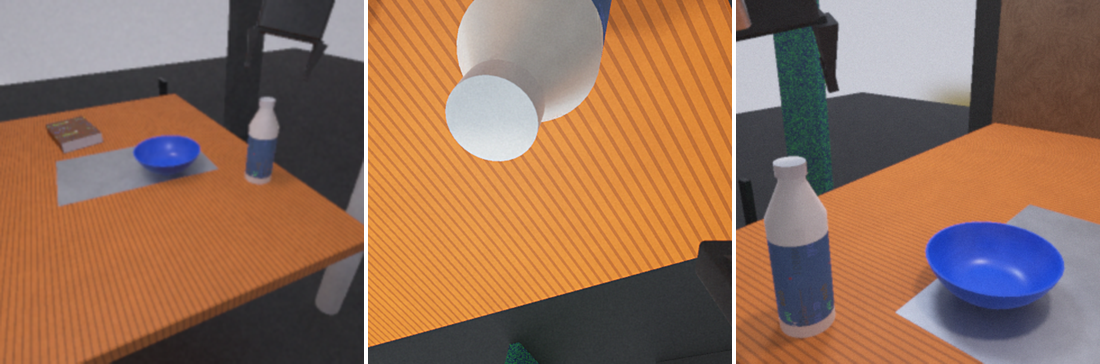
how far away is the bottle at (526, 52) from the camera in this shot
~0.149 m
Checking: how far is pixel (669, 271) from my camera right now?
~1.402 m
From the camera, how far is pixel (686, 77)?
~0.313 m
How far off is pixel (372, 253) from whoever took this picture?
~0.474 m
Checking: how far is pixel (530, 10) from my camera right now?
~0.158 m
